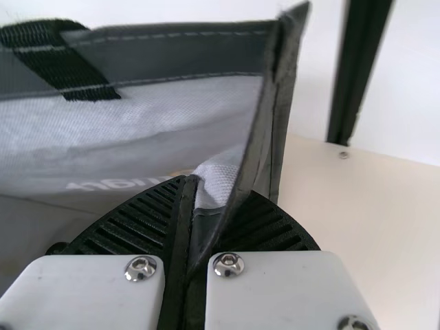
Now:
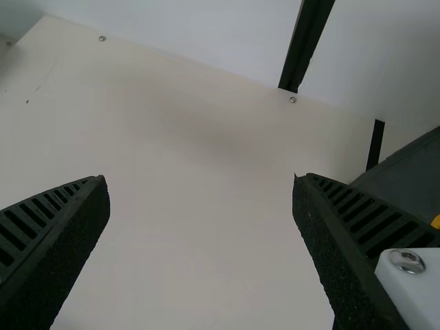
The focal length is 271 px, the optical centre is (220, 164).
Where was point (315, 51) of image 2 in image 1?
[361, 107]
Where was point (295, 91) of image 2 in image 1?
[347, 144]
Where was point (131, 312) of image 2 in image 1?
out of view
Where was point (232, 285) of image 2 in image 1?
out of view
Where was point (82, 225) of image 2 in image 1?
on the gripper
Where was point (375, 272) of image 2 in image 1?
on the gripper
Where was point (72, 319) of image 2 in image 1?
out of view
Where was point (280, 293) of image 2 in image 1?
out of view
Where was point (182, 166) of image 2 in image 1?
hidden
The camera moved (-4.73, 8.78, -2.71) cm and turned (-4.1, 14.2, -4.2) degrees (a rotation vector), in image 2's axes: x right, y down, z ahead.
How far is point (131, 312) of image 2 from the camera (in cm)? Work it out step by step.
In image 1: out of view, so can't triangulate
Estimated depth ≈ 37.0 cm
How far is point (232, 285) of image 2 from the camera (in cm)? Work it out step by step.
In image 1: out of view, so can't triangulate
Estimated depth ≈ 38.7 cm
